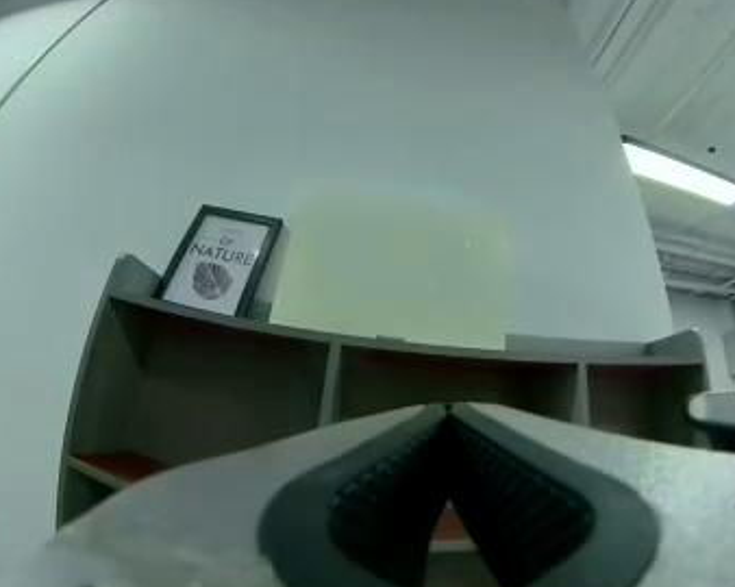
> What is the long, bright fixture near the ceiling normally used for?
It is normally used to illuminate the room.
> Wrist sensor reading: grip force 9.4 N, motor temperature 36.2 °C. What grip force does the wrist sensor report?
The wrist sensor reports a grip force of 9.4 N.
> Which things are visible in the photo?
The photo shows a framed print, a pale yellowish rectangular panel, a grey shelving unit, a white wall, a ceiling light and the gripper.
> How much distance separates the camera from the point at [438, 183]? Answer in mm. Leave out the unit.
614
> What's the distance to the point at [683, 242] from the camera position? Answer in mm. Leave out the unit.
2284
> Which lies at the greater depth: the point at [655, 170] or the pale flat rectangular panel at [392, 270]?
point at [655, 170]
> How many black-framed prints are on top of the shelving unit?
One framed print.
